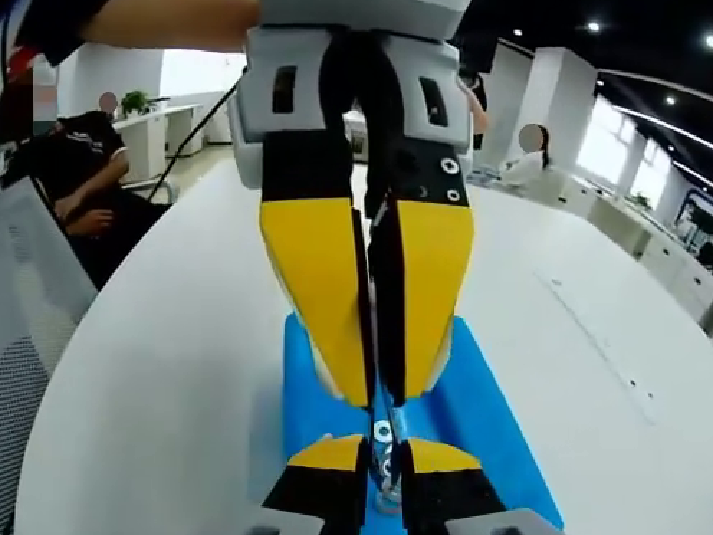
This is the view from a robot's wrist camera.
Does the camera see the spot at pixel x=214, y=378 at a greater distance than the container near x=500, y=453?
yep
